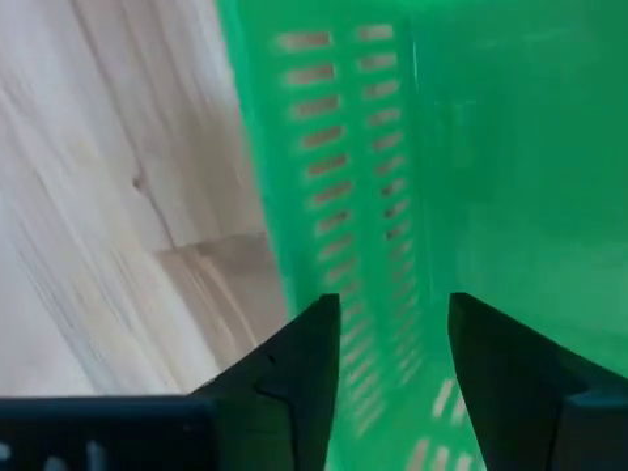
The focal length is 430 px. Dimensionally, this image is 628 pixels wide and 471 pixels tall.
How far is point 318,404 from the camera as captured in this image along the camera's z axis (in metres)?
0.08

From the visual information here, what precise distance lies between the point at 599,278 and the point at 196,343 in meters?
0.15

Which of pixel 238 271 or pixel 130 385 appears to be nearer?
pixel 238 271

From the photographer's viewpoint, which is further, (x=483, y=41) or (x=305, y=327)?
(x=483, y=41)

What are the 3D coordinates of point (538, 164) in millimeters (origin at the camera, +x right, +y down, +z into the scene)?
(70, -22, 125)

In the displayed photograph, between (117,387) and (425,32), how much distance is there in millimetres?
175

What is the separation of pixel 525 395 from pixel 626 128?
0.09 meters

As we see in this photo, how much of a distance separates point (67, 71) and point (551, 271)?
163mm

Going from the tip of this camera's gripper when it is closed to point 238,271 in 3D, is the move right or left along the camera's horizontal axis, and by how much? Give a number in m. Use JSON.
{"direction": "left", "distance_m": 0.047}

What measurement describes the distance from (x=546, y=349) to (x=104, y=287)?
146mm

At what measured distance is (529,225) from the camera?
0.13 meters

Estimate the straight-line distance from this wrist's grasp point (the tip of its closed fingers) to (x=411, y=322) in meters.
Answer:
0.05

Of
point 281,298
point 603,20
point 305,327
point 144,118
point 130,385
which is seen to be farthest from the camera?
point 130,385

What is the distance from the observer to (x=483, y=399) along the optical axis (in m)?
0.08

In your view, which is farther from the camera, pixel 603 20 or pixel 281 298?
pixel 281 298

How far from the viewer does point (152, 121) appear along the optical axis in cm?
13.3

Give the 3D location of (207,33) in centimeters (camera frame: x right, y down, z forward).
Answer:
(-3.0, -5.7, 12.2)

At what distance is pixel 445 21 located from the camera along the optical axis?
0.12 m

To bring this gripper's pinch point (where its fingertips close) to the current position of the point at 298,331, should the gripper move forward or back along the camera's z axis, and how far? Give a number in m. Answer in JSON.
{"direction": "back", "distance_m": 0.026}

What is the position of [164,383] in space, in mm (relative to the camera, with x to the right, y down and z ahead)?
(-60, 60, 176)

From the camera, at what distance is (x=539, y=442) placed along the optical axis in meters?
0.06

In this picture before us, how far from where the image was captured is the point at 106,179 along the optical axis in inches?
5.59

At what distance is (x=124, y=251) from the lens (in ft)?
0.50

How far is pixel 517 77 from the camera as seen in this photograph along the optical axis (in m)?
0.12

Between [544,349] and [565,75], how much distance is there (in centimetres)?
8.6

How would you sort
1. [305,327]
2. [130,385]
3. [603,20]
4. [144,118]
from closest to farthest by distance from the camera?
[305,327] < [603,20] < [144,118] < [130,385]

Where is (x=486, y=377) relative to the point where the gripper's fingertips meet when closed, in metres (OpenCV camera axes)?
(0.013, 0.008, -0.028)
